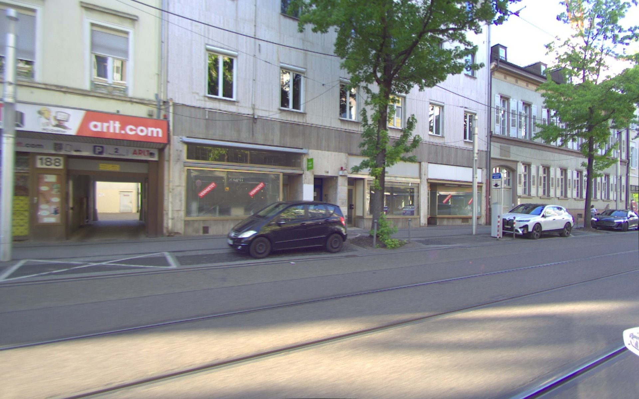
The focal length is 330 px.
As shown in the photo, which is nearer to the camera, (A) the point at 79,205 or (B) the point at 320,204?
(B) the point at 320,204

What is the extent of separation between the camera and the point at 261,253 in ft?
30.1

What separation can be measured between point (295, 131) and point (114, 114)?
735cm

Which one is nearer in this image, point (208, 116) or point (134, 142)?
point (134, 142)

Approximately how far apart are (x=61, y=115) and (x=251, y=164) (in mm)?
6689

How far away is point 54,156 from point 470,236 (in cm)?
1616

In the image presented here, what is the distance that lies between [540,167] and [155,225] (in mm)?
28835

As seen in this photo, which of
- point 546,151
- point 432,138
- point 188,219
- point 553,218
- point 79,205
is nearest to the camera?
point 188,219

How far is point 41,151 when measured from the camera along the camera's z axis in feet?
35.2

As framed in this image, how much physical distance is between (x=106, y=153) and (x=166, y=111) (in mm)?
3060

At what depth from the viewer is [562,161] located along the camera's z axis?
2856 cm

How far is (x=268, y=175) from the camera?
645 inches

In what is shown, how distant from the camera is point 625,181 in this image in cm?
3559

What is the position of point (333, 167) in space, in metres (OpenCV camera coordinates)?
(0.57, -1.66, 16.50)

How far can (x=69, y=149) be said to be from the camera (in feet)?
37.1

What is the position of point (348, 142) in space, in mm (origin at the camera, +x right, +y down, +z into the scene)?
(1382, -2928, 16918)

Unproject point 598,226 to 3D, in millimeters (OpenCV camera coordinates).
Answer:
(18466, 1577, 21888)

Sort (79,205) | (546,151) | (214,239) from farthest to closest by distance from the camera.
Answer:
(546,151)
(79,205)
(214,239)

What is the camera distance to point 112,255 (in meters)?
8.00

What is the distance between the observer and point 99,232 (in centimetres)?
1088

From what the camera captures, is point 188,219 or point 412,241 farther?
point 188,219

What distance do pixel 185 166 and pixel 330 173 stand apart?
7132 mm

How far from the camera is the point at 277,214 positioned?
9651 mm
